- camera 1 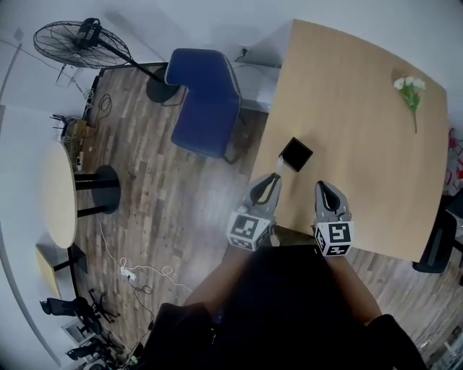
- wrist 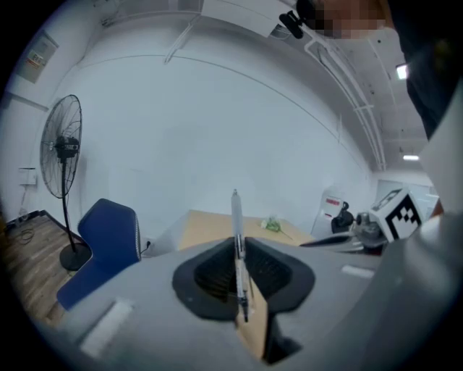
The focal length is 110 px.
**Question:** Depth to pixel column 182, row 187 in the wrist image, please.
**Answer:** Roughly 0.814 meters.

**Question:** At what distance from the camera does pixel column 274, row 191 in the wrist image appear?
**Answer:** I'd say 1.078 meters.

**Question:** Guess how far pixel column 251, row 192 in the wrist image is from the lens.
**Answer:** Somewhere near 1.000 meters.

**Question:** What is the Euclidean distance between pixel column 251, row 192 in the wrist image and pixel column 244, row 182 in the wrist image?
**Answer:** Roughly 0.116 meters in a straight line.

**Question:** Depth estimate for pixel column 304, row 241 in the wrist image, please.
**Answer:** 0.672 meters or so.

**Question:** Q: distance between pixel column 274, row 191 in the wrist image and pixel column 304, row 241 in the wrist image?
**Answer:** 0.545 meters or so.

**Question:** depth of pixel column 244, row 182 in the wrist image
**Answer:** Around 0.970 meters.

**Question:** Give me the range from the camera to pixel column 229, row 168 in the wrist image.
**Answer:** About 0.914 meters.

